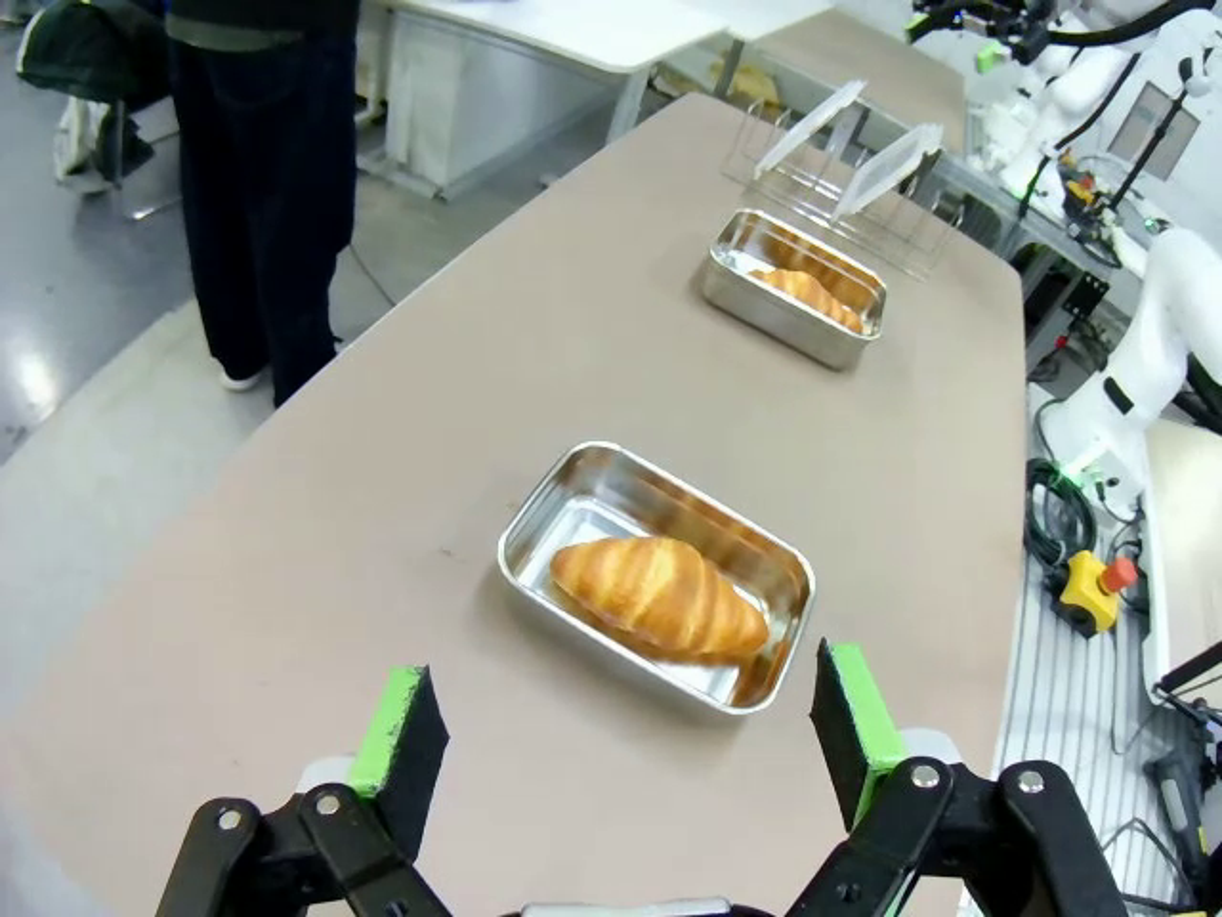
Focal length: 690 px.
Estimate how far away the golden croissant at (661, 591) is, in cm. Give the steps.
True span ≈ 13.8 cm
Endpoints: (577, 545), (761, 647)
Span in pixels = √((761 − 577)² + (647 − 545)²) = 210 px
Depth = focal length × true span ÷ span in pixels = 690 × 13.8 ÷ 210 = 45.3 cm
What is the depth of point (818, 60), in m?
1.669
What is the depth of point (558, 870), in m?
0.344
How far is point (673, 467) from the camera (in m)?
0.538
